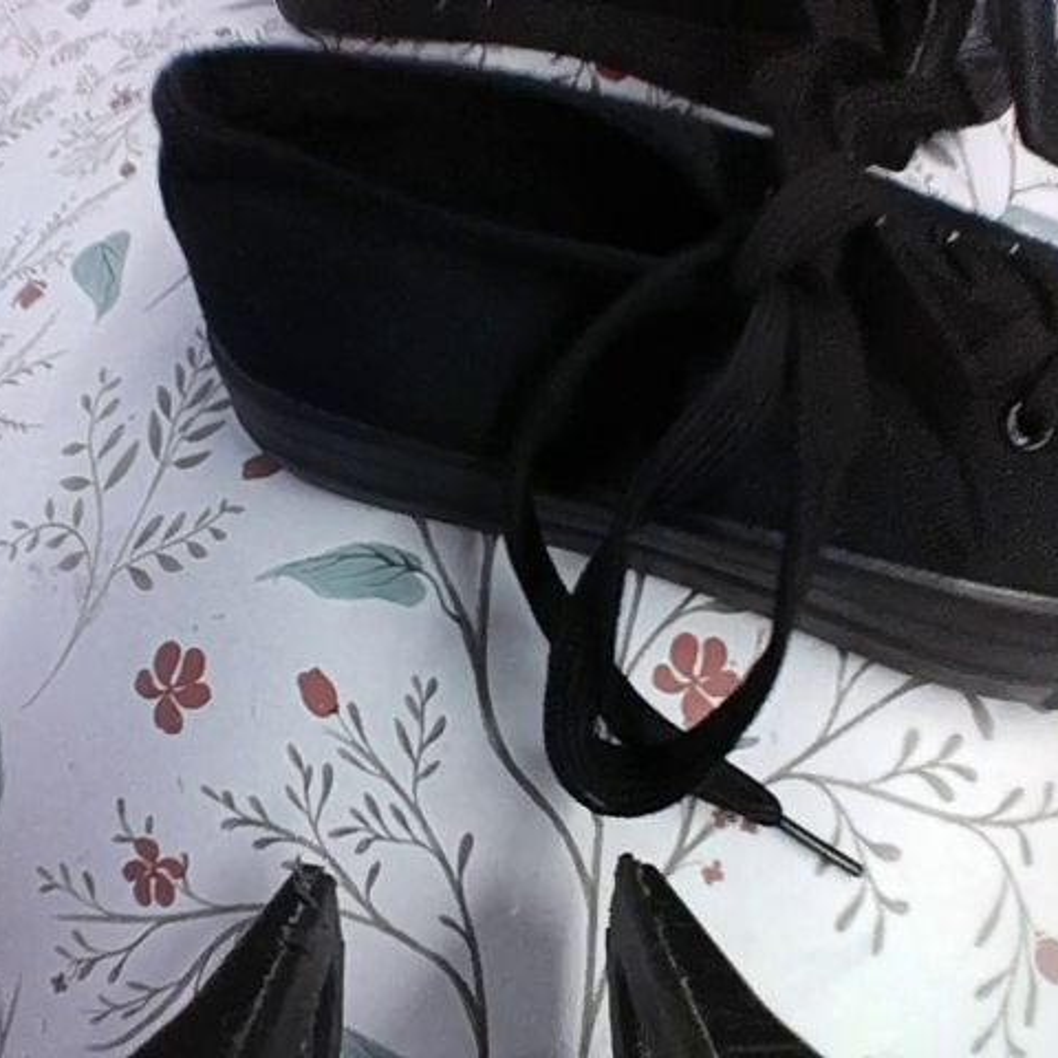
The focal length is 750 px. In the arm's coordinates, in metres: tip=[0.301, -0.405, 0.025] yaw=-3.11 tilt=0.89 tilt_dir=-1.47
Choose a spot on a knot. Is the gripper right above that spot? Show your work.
Knot: at (812, 195)
Going straight down, the gripper lands at: (489, 891)
Offset right in the picture ≈ 0.045 m
Offset up in the picture ≈ 0.076 m
Picture right, in the arm's axes = (cos(yaw), sin(yaw)) = (cos(-3.11), sin(-3.11)) = (-1.000, -0.032)
Picture up, in the arm's axes = (-sin(yaw), cos(yaw)) = (0.032, -1.000)
Move = offset right * picture right + offset up * picture up = 0.045 * (-1.000, -0.032) + 0.076 * (0.032, -1.000) = (-0.043, -0.077) m
New position = tip + move = (0.301, -0.405) + (-0.043, -0.077) = (0.258, -0.482) m
Distance to move = sqrt((-0.043)^2 + (-0.077)^2) = 0.088 m
Lined up (within 0.02 m)? 0.088 >= 0.02, so no
